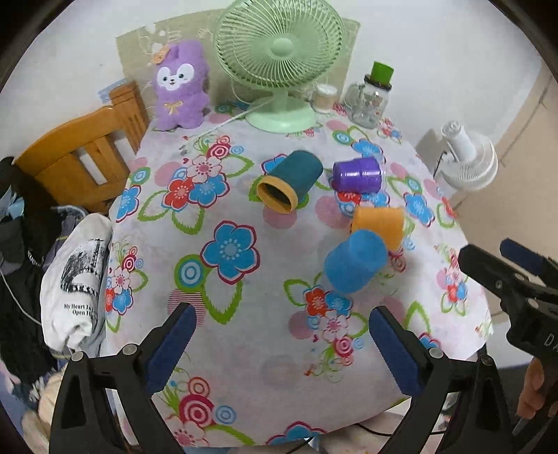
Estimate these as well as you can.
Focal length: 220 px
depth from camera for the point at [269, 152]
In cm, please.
40.2 centimetres
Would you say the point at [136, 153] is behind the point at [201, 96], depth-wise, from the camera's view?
yes
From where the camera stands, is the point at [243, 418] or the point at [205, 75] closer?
the point at [243, 418]
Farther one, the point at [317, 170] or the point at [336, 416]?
the point at [317, 170]
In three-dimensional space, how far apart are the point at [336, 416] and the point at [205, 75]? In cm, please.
67.4 centimetres
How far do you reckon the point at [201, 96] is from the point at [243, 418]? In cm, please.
60.0 centimetres
